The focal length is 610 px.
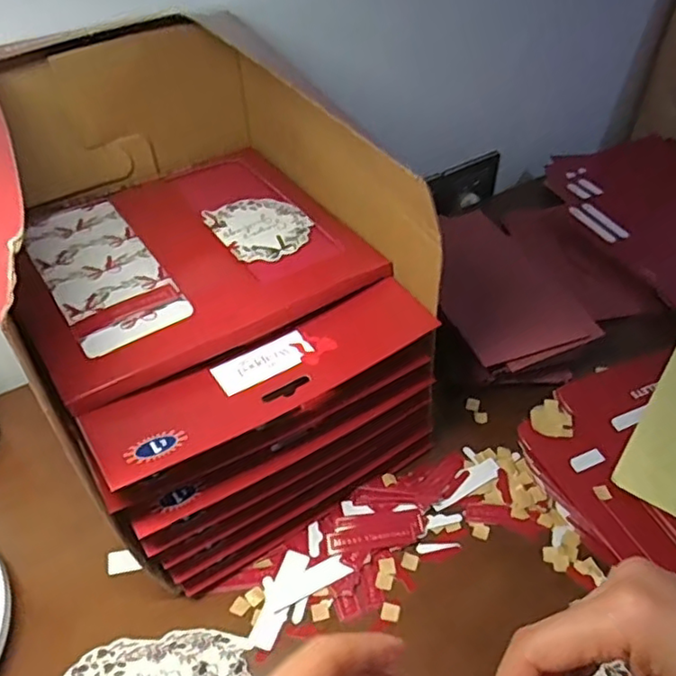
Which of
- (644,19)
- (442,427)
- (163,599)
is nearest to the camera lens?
(163,599)

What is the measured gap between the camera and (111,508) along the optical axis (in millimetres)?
306

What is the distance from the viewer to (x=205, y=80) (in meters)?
0.477

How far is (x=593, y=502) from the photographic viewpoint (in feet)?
1.263

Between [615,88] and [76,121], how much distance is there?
25.14 inches

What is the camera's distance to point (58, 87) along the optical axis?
0.400 m

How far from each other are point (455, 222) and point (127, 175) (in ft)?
0.871

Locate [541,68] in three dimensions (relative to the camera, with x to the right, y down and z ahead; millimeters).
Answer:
(237, -309, 706)

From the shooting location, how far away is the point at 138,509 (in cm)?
31.6

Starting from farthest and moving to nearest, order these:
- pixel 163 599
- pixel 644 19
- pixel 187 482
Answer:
pixel 644 19, pixel 163 599, pixel 187 482

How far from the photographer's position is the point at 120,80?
43.0 cm

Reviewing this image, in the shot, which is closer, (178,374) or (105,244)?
(178,374)

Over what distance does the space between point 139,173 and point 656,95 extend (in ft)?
2.176

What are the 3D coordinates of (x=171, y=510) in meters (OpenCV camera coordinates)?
(-0.086, 0.092, 0.330)

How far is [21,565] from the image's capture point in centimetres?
38.5

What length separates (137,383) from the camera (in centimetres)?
32.8

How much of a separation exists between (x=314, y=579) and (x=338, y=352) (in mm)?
146

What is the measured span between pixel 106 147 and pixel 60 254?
91 mm

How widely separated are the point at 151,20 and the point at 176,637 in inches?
14.21

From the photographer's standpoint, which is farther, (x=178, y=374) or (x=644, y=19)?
(x=644, y=19)

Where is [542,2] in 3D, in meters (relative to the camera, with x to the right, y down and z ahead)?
(0.224, -0.361, 0.667)

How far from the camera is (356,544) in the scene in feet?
1.282

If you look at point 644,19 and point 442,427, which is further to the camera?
point 644,19
